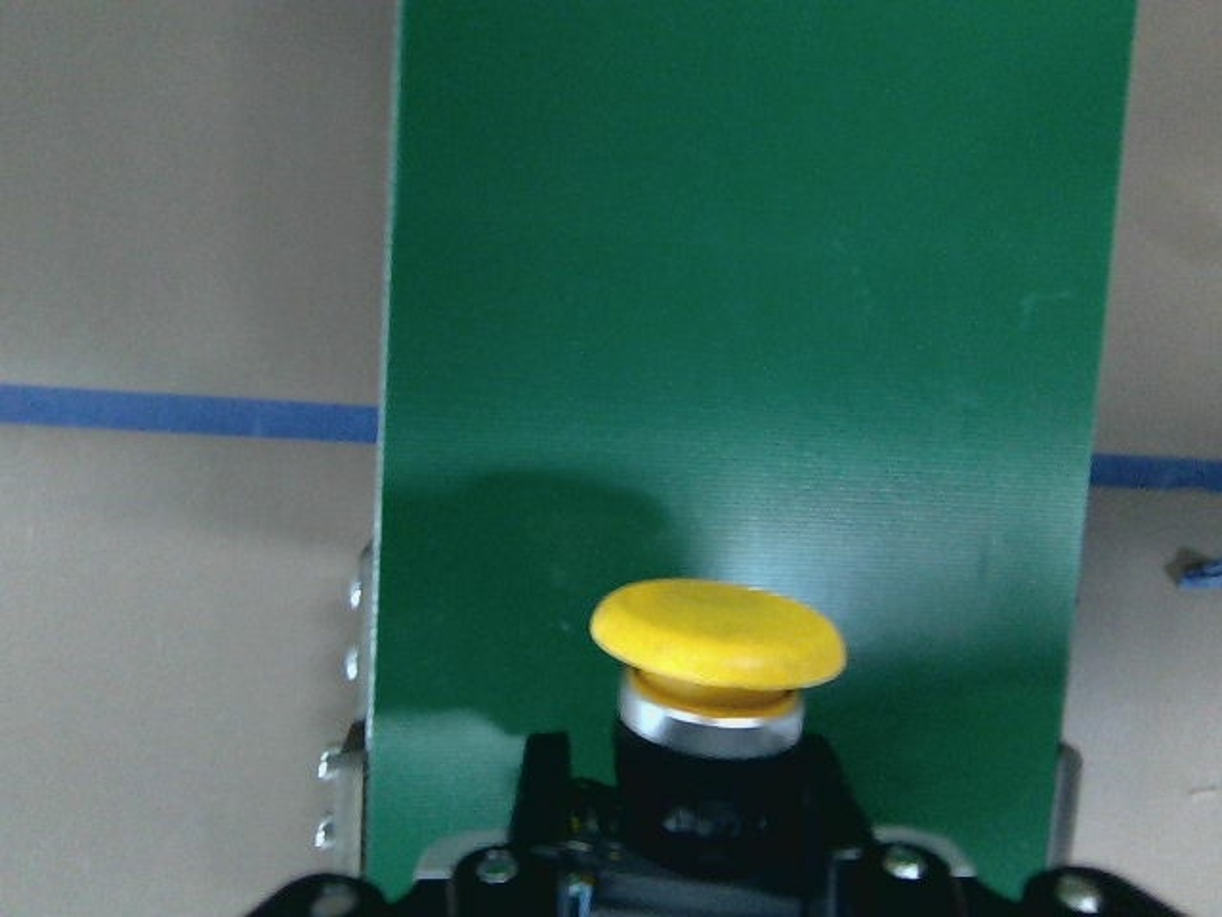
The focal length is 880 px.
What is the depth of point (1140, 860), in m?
0.288
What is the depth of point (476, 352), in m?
0.174
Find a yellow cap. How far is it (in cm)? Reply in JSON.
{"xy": [718, 648], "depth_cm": 13.4}
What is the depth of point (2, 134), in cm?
22.4
